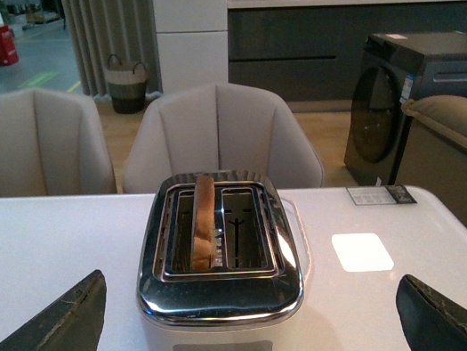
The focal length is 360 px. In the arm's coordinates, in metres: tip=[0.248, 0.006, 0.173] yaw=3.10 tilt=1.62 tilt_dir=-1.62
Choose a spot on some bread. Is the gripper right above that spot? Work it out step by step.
Bread: at (203, 222)
Going straight down, the gripper lands: below the image
Offset right in the image ≈ -0.029 m
Offset up in the image ≈ 0.218 m
Image right, in the arm's axes = (cos(yaw), sin(yaw)) = (cos(3.10), sin(3.10)) = (-0.999, 0.042)
Image up, in the arm's axes = (-sin(yaw), cos(yaw)) = (-0.042, -0.999)
Move = offset right * image right + offset up * image up = -0.029 * (-0.999, 0.042) + 0.218 * (-0.042, -0.999) = (0.020, -0.219) m
New position = tip + move = (0.248, 0.006) + (0.020, -0.219) = (0.268, -0.213) m
Length of the move = sqrt(0.020^2 + (-0.219)^2) = 0.220 m
Lined up (within 0.02 m)? 0.220 >= 0.02, so no
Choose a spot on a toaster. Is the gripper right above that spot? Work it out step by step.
Toaster: at (217, 300)
Going straight down, the gripper lands: below the image
Offset right in the image ≈ -0.015 m
Offset up in the image ≈ 0.145 m
Image right, in the arm's axes = (cos(yaw), sin(yaw)) = (cos(3.10), sin(3.10)) = (-0.999, 0.042)
Image up, in the arm's axes = (-sin(yaw), cos(yaw)) = (-0.042, -0.999)
Move = offset right * image right + offset up * image up = -0.015 * (-0.999, 0.042) + 0.145 * (-0.042, -0.999) = (0.009, -0.145) m
New position = tip + move = (0.248, 0.006) + (0.009, -0.145) = (0.257, -0.139) m
Length of the move = sqrt(0.009^2 + (-0.145)^2) = 0.145 m
Lined up (within 0.02 m)? 0.145 >= 0.02, so no
